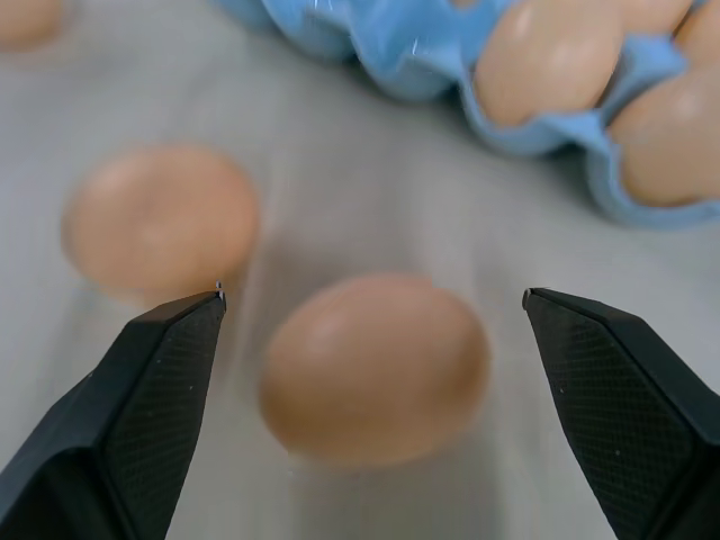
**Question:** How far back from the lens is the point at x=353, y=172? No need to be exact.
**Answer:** Around 151 mm

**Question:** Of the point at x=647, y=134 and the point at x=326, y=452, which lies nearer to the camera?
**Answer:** The point at x=326, y=452

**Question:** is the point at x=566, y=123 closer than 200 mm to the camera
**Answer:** Yes

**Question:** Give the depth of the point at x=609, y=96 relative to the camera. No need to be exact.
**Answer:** Around 133 mm

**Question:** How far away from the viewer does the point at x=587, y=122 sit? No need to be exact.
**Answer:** Around 124 mm

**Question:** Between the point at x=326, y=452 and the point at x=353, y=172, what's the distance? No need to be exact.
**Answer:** Around 95 mm

